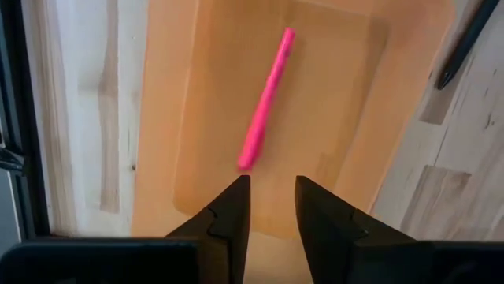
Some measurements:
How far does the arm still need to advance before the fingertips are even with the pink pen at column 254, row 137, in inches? 5.6 inches
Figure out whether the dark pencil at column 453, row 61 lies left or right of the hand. right
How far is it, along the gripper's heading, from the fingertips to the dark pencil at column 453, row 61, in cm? 12.6 centimeters
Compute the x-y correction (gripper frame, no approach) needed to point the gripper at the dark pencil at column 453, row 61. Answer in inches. 6.2 inches right / 1.9 inches up
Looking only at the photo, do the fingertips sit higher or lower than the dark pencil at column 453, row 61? lower
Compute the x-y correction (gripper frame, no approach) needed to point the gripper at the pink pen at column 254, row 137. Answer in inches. 0.4 inches left / 1.0 inches down
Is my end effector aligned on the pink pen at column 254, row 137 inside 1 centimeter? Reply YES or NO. NO
